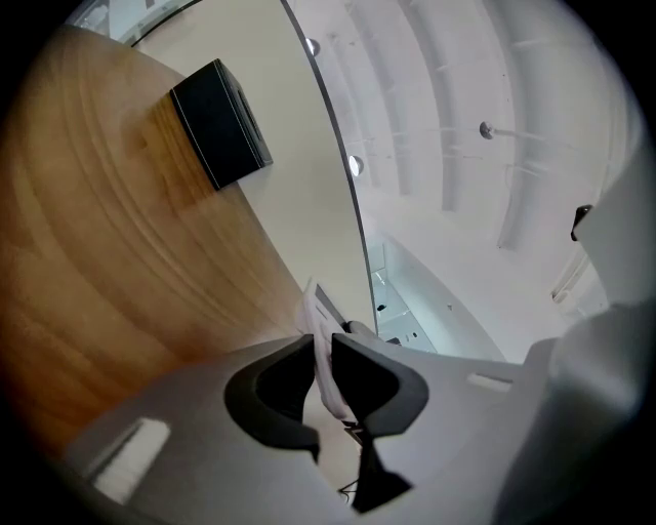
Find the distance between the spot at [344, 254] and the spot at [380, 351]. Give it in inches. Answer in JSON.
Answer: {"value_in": 17.1}
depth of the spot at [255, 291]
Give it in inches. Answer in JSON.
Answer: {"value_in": 9.9}
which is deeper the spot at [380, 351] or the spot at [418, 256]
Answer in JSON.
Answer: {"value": "spot at [418, 256]"}
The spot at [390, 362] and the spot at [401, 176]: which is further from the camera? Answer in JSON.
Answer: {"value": "spot at [401, 176]"}
